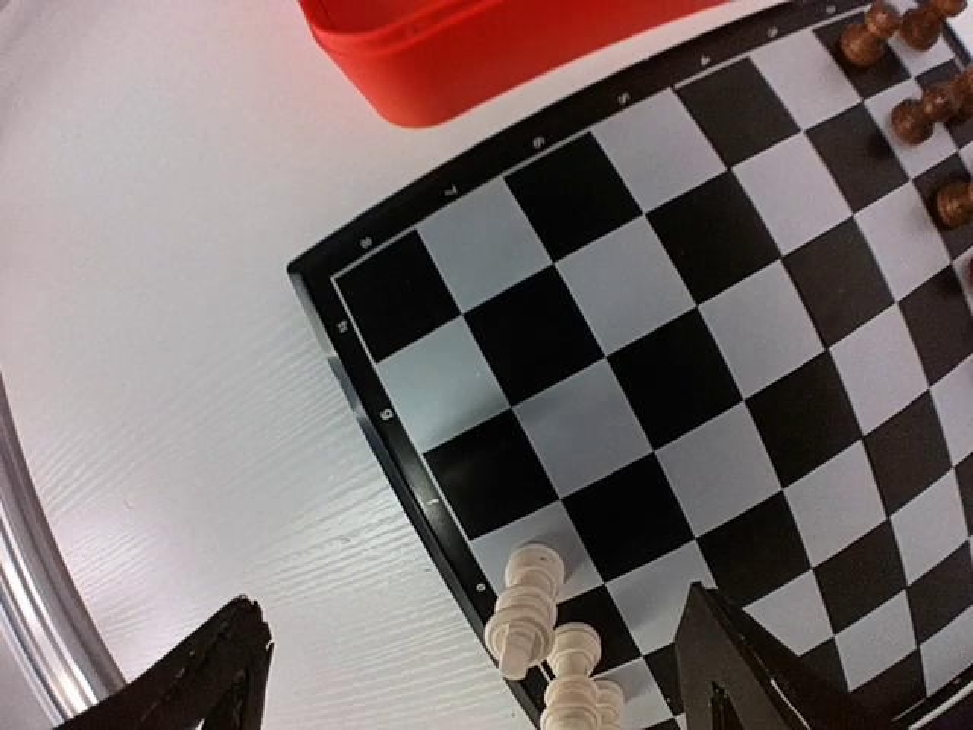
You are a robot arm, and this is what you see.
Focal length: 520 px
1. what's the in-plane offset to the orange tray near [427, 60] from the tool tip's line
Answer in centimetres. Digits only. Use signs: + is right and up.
[-1.2, +10.8]
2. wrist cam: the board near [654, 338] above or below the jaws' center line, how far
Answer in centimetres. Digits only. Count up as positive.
+3.0
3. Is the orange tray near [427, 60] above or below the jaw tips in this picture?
above
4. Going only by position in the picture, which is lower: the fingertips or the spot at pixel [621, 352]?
the fingertips
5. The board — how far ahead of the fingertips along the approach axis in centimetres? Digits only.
7.4
